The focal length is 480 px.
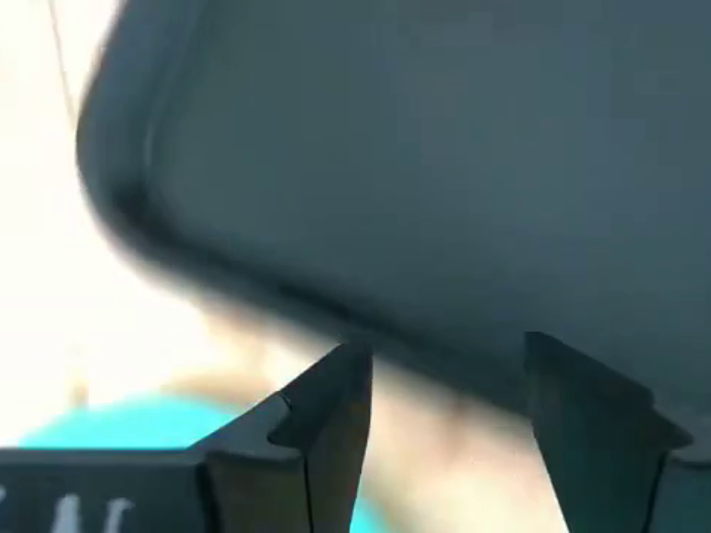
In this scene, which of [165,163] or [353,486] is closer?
[353,486]

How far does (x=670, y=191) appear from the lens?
0.549 feet

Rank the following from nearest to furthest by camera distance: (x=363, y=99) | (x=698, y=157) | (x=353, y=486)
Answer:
(x=353, y=486) < (x=698, y=157) < (x=363, y=99)

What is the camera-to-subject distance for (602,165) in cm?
17.5

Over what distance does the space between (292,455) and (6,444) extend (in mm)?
266

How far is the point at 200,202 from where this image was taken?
22.5cm

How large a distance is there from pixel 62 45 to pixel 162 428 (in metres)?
0.197

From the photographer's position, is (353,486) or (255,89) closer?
(353,486)

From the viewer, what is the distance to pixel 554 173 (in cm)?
18.0

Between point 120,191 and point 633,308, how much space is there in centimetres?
22.8

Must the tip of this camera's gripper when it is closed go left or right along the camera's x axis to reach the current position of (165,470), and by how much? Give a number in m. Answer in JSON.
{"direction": "left", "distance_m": 0.034}

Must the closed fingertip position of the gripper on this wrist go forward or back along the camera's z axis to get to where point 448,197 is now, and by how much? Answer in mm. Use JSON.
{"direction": "forward", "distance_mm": 84}

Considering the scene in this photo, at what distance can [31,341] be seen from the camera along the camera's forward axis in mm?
253

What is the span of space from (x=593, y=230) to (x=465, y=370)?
0.073 meters

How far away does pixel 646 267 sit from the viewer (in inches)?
6.61

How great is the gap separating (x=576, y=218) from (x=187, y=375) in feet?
0.595

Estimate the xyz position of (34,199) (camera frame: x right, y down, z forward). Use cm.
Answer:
(-16.1, -3.4, 25.6)

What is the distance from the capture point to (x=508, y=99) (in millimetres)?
186

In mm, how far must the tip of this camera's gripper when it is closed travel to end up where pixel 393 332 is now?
87

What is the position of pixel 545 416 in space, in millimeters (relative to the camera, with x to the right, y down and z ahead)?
(36, 29, 88)

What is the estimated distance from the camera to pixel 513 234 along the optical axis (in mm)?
183

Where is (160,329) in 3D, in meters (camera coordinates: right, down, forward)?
(-0.090, 0.029, 0.231)

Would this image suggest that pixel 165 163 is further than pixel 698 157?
Yes

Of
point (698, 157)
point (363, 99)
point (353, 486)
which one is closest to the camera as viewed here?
point (353, 486)

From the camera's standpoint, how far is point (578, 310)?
174mm

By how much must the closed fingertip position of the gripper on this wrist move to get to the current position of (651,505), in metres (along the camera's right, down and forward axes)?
(0.017, 0.011, -0.051)
